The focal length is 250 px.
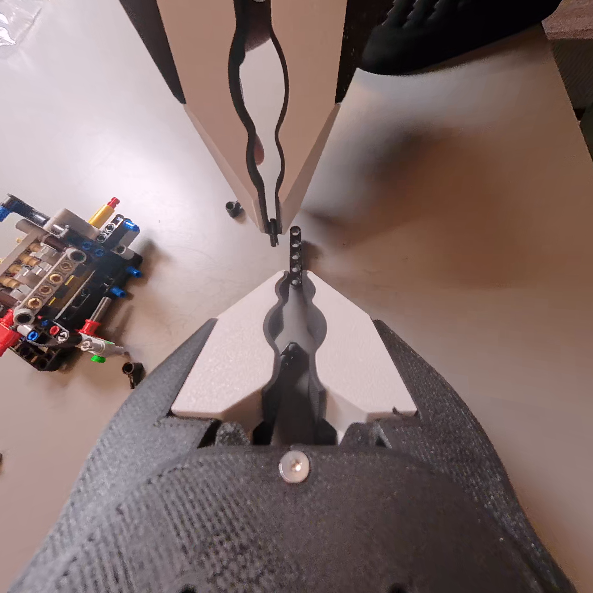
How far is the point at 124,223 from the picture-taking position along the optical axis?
0.520ft

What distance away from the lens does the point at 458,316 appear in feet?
0.473

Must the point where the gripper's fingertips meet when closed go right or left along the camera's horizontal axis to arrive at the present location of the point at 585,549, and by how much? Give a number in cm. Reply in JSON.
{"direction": "right", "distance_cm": 12.8}

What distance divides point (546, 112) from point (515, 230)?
0.101 metres

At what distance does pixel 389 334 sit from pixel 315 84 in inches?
3.81

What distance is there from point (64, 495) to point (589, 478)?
26.7cm

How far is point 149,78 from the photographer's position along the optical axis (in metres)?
0.228

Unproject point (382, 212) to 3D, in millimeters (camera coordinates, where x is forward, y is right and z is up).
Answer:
(168, 58, 57)

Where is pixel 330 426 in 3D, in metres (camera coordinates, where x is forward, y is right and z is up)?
(0.134, 0.018, -0.070)

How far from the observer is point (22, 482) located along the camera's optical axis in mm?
140

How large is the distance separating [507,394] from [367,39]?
170 mm

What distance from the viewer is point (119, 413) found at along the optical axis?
0.207ft

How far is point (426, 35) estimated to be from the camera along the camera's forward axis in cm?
18.9

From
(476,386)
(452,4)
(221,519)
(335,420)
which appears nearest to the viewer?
(221,519)

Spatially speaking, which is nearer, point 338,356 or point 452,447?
point 452,447

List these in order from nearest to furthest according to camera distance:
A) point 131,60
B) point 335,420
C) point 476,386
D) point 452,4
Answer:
point 335,420 → point 476,386 → point 452,4 → point 131,60

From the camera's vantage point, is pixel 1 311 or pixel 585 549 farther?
pixel 1 311

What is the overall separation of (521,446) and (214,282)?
19.0cm

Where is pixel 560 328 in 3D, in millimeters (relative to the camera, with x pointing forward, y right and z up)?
(137, 145, -18)

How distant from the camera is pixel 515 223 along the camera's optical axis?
6.14 inches

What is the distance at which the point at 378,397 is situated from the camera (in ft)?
0.222

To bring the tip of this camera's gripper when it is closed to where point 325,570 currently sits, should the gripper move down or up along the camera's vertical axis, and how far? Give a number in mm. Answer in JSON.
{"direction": "down", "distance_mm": 57}

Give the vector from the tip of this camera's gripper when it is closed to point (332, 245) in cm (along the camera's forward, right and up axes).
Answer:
(1.2, 2.4, 1.9)

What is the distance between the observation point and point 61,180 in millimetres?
203

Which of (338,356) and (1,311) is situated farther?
(1,311)

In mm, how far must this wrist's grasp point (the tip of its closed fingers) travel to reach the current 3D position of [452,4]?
239

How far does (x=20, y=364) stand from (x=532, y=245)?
330 mm
